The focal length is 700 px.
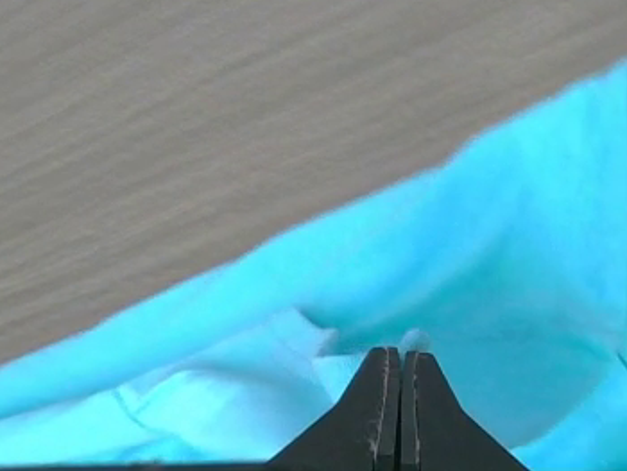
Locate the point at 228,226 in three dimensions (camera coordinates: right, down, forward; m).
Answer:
(-0.041, -0.004, 0.361)

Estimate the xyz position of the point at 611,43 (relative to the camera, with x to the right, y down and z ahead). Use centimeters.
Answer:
(12.4, -8.0, 28.3)

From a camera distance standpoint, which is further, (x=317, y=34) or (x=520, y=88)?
(x=317, y=34)

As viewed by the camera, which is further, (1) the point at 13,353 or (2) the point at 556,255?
(1) the point at 13,353

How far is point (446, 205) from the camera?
302mm

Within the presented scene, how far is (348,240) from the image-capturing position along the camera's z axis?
1.064 ft

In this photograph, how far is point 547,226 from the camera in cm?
27.8

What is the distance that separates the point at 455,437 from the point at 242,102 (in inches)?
11.84

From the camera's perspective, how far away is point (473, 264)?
0.291 m

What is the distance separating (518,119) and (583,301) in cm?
8.3

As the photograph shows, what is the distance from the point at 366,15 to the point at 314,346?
0.161 meters

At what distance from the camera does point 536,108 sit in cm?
29.3

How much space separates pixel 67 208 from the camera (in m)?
0.419

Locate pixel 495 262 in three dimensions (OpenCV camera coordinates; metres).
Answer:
(0.076, 0.011, 0.287)

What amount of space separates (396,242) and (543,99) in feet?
0.289

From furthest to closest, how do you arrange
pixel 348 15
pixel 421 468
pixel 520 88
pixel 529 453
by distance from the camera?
pixel 348 15, pixel 520 88, pixel 529 453, pixel 421 468

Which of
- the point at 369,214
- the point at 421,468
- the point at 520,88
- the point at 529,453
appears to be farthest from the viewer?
the point at 369,214

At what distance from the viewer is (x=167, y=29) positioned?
0.408 metres

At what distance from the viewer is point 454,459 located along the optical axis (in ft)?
0.278

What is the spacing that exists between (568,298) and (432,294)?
2.28 inches

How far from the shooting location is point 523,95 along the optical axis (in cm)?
29.8

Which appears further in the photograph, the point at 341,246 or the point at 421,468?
the point at 341,246

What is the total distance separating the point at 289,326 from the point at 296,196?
2.53 inches
